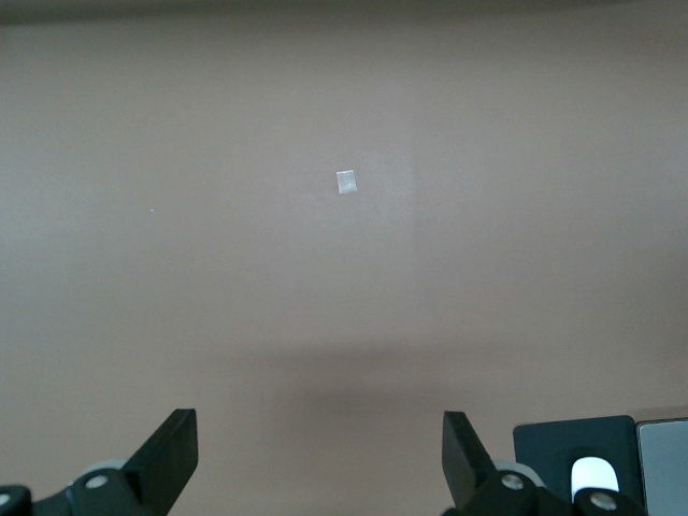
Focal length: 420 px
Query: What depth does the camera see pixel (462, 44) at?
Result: 560 mm
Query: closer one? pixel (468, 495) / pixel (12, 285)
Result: pixel (468, 495)
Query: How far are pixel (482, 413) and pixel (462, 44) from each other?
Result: 503 mm
